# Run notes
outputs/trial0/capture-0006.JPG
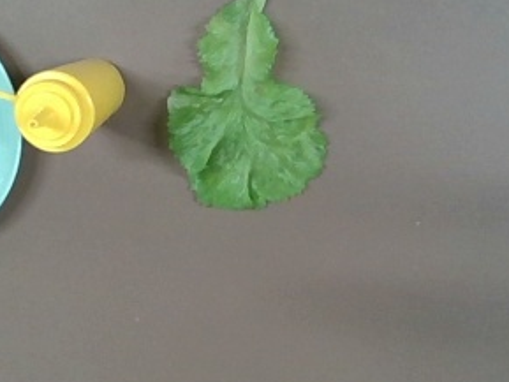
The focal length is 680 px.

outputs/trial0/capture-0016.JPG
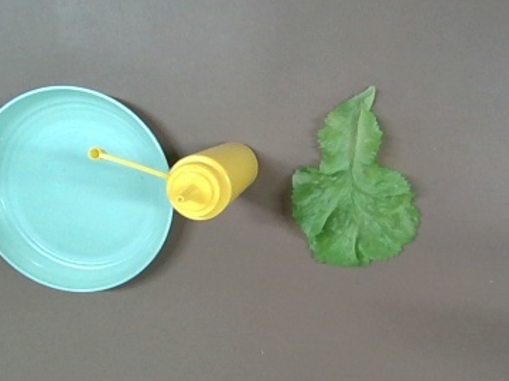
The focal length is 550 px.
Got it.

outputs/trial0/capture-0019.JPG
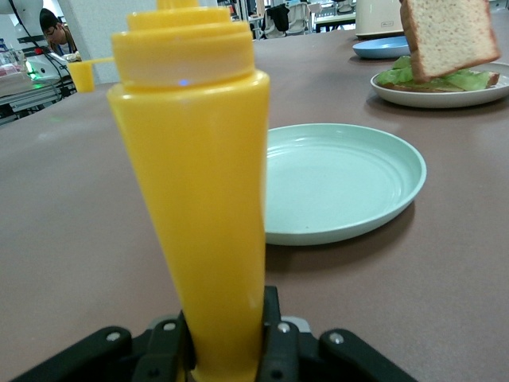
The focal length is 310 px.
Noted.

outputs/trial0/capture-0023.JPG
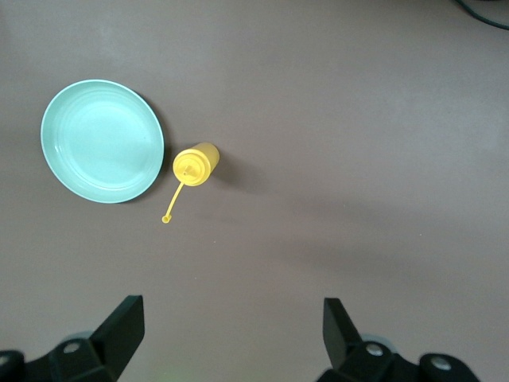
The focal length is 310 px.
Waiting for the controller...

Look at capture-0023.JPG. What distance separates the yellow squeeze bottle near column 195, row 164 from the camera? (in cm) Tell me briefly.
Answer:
Maybe 38.5 cm.
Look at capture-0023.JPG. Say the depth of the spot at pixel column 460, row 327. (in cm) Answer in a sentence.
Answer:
It's 60.8 cm away.
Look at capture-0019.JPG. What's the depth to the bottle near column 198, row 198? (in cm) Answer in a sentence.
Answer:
I'd estimate 7.5 cm.
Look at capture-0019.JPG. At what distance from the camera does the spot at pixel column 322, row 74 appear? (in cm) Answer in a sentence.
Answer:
The camera is 69.1 cm from the spot at pixel column 322, row 74.
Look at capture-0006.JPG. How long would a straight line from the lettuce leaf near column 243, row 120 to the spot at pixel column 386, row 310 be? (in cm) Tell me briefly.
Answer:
About 19.8 cm.
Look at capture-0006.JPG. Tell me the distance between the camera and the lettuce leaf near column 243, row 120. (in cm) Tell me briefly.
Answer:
Close to 52.4 cm.
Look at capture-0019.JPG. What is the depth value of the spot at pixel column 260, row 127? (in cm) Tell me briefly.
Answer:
About 7.7 cm.
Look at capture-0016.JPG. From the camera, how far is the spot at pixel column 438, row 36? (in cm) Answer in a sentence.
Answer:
It's about 48.5 cm away.
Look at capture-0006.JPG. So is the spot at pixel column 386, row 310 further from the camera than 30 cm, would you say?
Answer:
Yep.
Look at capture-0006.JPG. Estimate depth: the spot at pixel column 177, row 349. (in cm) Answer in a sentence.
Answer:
I'd estimate 57.8 cm.
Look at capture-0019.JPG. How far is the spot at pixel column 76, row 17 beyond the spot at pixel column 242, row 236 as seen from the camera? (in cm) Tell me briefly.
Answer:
by 86.9 cm
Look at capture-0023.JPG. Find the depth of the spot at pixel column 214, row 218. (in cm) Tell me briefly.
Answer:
About 55.2 cm from the camera.
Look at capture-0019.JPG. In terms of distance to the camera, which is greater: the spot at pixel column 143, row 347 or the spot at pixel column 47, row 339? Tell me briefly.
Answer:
The spot at pixel column 47, row 339.
